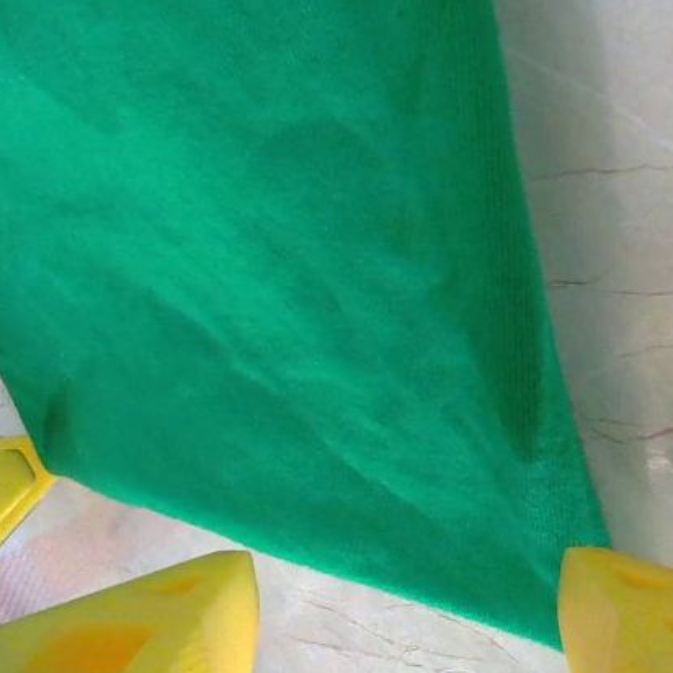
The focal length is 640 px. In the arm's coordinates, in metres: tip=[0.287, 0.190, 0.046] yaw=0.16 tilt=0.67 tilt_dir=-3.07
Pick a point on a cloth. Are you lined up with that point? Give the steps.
Cloth: at (534, 567)
Spot straight below the gripper: (513, 480)
Gap right in the picture ≈ 0.005 m
Gap up in the picture ≈ -0.018 m
Picture right, in the arm's axes = (cos(yaw), sin(yaw)) = (cos(0.16), sin(0.16)) = (0.987, 0.159)
Picture up, in the arm's axes = (-sin(yaw), cos(yaw)) = (-0.159, 0.987)
Move = gap right × picture right + gap up × picture up = 0.005 × (0.987, 0.159) + (-0.018) × (-0.159, 0.987) = (0.008, -0.017) m
Goal = tip + move = (0.287, 0.190) + (0.008, -0.017) = (0.295, 0.173) m
Distance to move = √(0.008² + (-0.017)²) = 0.019 m
Lined up (within 0.02 m)? 0.019 < 0.02, so yes
